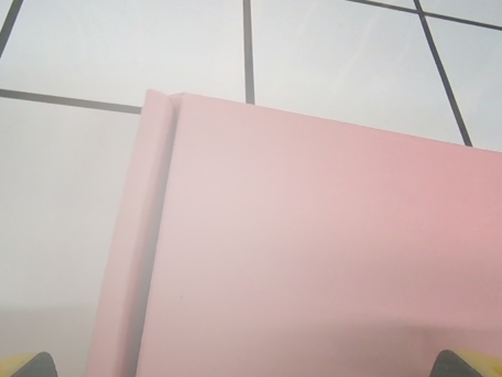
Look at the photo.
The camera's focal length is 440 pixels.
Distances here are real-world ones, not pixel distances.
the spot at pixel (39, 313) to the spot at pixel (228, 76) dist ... 0.114 m
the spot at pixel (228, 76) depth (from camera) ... 0.181 m
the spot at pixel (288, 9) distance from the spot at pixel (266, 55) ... 0.038 m
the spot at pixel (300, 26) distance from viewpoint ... 0.209 m
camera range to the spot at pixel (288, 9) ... 0.215 m
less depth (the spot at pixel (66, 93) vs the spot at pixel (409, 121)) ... the spot at pixel (66, 93)
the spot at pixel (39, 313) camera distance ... 0.115 m
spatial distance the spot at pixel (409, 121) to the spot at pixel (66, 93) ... 0.139 m
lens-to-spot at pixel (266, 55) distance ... 0.193 m
